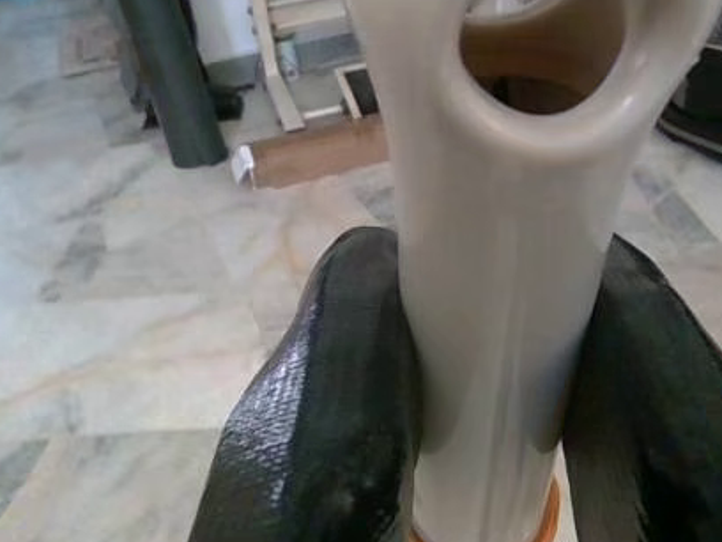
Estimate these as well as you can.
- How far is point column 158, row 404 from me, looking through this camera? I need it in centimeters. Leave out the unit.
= 119.7
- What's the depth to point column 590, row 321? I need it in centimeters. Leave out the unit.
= 7.8
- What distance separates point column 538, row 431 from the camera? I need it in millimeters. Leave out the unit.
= 84
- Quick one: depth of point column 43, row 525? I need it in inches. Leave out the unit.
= 41.7
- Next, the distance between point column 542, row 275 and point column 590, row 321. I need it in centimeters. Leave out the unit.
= 1.6
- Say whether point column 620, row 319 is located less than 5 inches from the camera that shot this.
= yep
